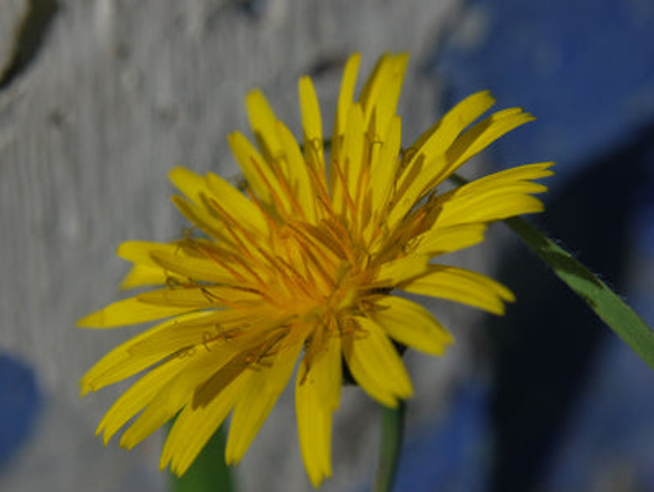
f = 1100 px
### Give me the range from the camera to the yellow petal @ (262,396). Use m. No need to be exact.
around 0.07 m

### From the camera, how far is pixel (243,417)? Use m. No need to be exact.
around 0.07 m

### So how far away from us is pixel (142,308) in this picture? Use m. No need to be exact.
around 0.08 m

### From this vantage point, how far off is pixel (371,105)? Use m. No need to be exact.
around 0.08 m

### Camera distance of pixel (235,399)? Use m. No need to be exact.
around 0.08 m

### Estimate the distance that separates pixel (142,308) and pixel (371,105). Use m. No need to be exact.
around 0.02 m

